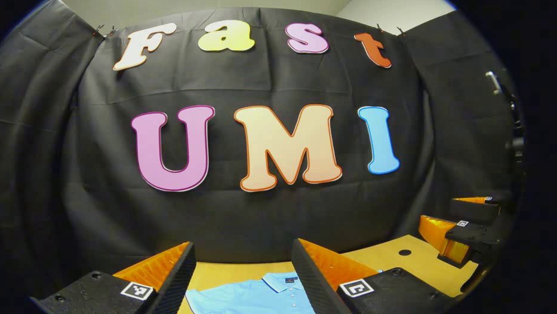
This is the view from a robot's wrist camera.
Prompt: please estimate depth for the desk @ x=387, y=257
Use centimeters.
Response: About 50.3cm.

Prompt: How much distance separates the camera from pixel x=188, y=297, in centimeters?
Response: The depth is 33.3cm.

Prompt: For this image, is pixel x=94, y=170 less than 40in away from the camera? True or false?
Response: true

